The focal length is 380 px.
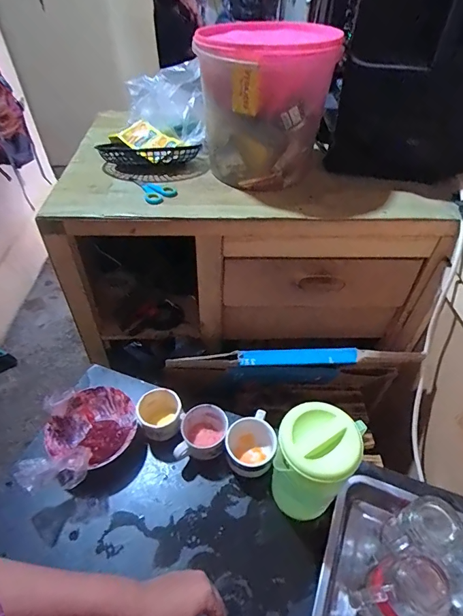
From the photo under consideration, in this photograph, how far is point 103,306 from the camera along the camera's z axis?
3.453 feet

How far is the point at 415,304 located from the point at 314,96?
1.609 ft

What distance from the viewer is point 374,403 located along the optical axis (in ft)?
3.483

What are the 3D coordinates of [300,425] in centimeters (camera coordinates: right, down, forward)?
(9.6, 16.3, 53.1)

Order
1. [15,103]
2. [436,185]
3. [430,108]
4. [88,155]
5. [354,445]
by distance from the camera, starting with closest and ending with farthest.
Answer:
[354,445] < [430,108] < [436,185] < [88,155] < [15,103]

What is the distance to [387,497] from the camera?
643 mm

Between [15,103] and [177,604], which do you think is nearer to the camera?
[177,604]

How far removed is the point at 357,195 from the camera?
0.765 metres

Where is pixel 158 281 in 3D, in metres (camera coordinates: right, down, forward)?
(-0.200, -0.071, 1.045)

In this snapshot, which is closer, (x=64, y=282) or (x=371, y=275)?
(x=371, y=275)

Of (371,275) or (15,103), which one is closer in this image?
(371,275)

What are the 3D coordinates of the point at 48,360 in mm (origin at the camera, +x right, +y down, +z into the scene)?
(-892, 253, 1863)

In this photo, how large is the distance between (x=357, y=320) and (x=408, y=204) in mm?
283

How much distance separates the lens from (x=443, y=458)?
822 mm

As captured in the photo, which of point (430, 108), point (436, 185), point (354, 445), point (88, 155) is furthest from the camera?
point (88, 155)

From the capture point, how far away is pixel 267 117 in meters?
0.688

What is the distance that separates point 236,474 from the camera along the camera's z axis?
0.679 meters

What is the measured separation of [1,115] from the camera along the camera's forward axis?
163.6 centimetres

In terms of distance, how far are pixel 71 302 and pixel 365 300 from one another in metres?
0.760

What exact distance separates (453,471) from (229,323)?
0.579 meters

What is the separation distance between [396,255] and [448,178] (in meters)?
0.206

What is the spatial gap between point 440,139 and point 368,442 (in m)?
0.641

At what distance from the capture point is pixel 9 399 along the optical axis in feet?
5.935
